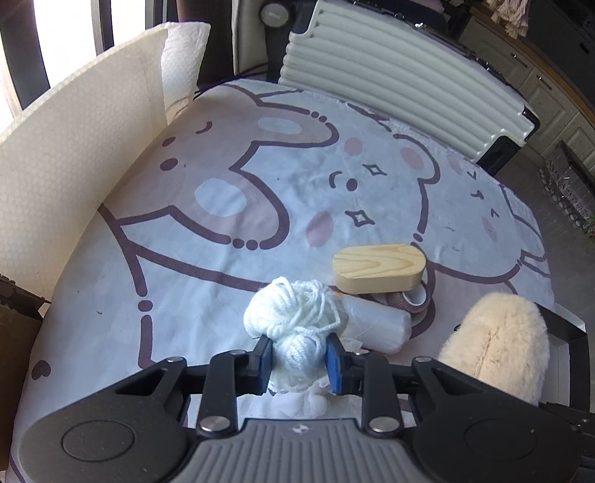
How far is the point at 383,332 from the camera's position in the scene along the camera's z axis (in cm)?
22.8

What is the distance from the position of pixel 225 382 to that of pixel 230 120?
1.339 feet

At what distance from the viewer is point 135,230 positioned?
282 mm

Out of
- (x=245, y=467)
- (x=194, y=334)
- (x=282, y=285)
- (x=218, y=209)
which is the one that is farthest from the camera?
(x=218, y=209)

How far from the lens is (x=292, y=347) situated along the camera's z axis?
125 millimetres

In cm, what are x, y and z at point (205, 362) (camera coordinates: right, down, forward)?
(-8.0, 10.3, 22.3)

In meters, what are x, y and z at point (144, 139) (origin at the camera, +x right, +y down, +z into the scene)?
(-0.209, -0.146, 0.340)

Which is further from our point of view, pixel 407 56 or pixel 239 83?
pixel 239 83

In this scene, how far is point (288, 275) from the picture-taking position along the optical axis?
0.283m

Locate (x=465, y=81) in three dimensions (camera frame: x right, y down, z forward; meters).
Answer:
(0.270, -0.272, 0.358)

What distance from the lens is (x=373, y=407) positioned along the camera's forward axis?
63 mm

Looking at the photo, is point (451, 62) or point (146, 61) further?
point (451, 62)

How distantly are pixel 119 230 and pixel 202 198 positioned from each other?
0.104 m

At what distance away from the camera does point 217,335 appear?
0.239 meters

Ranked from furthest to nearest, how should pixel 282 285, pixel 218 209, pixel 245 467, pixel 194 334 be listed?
1. pixel 218 209
2. pixel 194 334
3. pixel 282 285
4. pixel 245 467

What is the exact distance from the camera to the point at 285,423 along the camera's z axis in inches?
2.27

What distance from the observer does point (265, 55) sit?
44.6 cm

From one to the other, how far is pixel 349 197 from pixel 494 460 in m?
0.339

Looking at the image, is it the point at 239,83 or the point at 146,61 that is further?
the point at 239,83

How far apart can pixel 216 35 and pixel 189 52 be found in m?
0.085

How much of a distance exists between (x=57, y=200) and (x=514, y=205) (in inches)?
29.40

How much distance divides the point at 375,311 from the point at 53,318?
0.325 metres

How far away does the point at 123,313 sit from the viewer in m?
0.231
